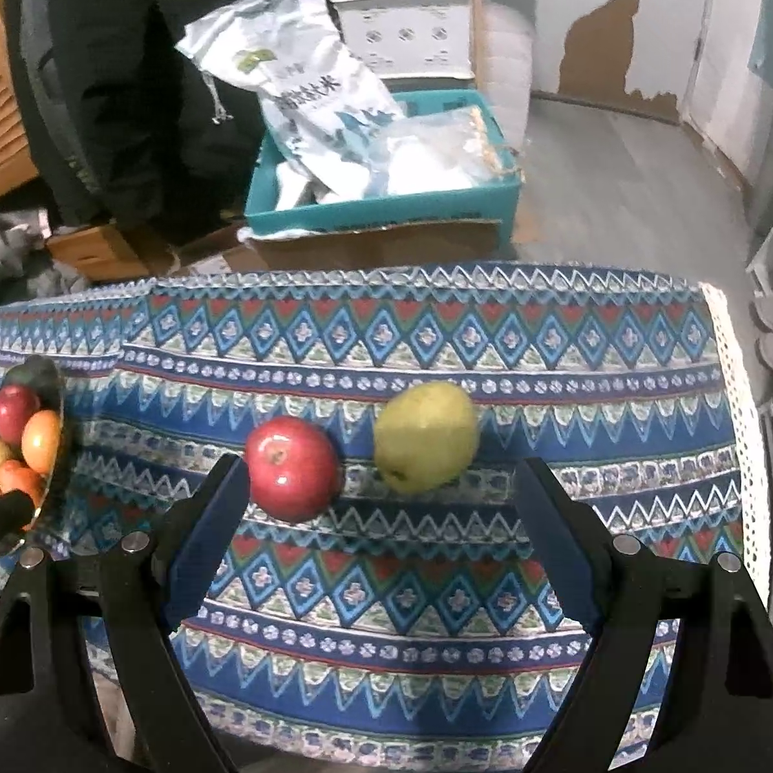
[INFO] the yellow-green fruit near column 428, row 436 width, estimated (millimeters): 70
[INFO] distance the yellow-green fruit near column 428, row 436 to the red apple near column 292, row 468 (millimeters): 89
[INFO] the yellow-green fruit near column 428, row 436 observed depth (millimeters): 244
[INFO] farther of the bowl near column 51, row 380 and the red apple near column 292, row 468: bowl
